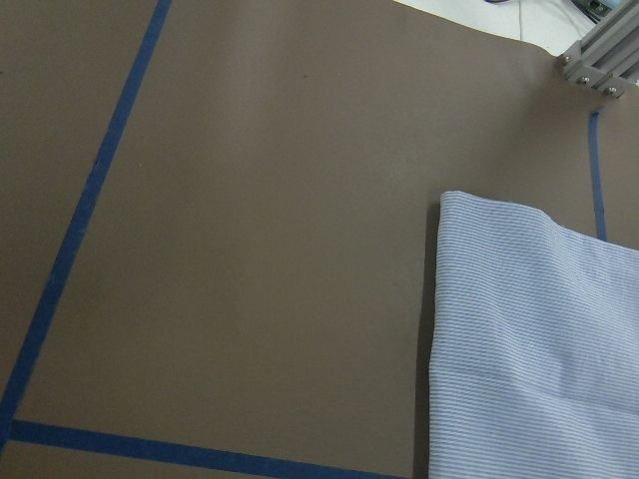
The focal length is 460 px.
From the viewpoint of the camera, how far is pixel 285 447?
27.3 centimetres

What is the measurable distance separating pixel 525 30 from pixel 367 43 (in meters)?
0.363

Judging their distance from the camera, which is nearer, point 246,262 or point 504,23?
point 246,262

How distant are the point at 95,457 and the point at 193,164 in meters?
0.187

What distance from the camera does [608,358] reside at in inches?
13.75

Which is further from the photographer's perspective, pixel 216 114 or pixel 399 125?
pixel 399 125

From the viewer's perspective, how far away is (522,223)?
0.365m

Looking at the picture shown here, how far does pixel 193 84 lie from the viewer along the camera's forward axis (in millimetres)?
342

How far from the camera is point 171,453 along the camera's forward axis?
0.257 m

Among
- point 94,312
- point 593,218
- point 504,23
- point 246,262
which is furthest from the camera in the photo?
point 504,23

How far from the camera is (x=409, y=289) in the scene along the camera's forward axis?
33.1 centimetres

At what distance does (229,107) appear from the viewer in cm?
34.3

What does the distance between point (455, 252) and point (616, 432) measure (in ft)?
0.558

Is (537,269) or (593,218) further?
(593,218)

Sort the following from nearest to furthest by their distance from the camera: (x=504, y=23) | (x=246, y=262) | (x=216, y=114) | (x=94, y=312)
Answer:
(x=94, y=312) → (x=246, y=262) → (x=216, y=114) → (x=504, y=23)

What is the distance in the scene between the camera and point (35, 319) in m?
0.262

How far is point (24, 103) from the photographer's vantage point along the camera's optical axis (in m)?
0.304

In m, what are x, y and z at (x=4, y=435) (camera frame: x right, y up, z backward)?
(-0.164, -0.101, -0.240)

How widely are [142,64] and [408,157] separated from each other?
212 millimetres

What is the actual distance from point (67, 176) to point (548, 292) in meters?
0.353

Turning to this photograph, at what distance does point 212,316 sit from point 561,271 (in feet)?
0.889

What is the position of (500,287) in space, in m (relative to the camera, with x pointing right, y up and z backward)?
(0.136, -0.034, -0.349)

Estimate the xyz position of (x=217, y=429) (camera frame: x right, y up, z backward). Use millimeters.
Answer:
(-59, -108, -267)
